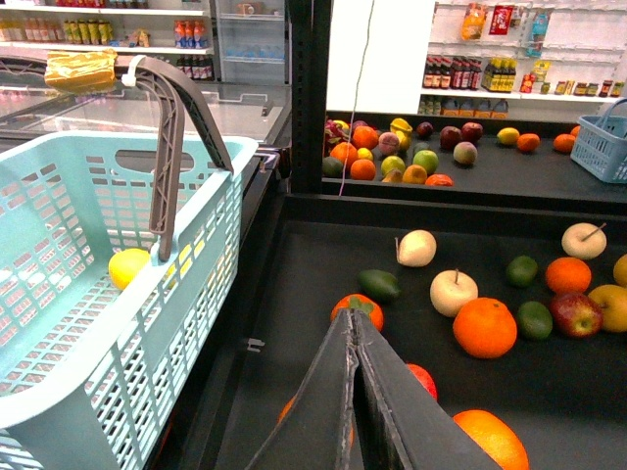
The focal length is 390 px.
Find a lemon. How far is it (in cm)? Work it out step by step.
Pixel: (128, 267)
Opposite edges: (111, 280), (141, 248)
Span in the image = √((141 - 111)² + (280 - 248)²) = 44 px
True span ≈ 5.4 cm
Depth = focal length · true span / span in the image = 390 · 5.4 / 44 = 47.9 cm
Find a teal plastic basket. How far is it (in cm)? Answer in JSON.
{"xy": [59, 187], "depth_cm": 49.9}
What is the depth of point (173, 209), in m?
0.262
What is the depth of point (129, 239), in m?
0.556
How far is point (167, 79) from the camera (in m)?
0.268
